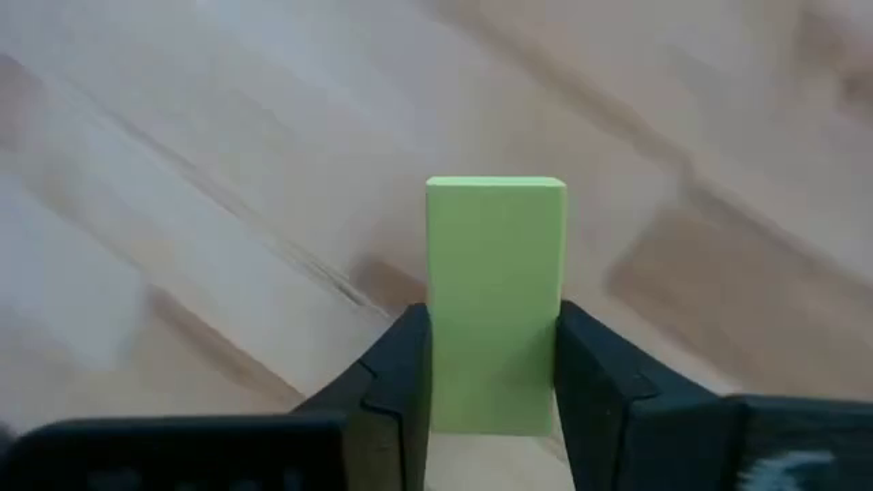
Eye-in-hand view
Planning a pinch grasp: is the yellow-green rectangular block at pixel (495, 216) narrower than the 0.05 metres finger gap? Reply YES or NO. YES
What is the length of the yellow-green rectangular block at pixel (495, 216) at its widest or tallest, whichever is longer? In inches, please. Around 2.2 inches long.
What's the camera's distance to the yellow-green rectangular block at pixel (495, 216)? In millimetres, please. 89 millimetres or so.
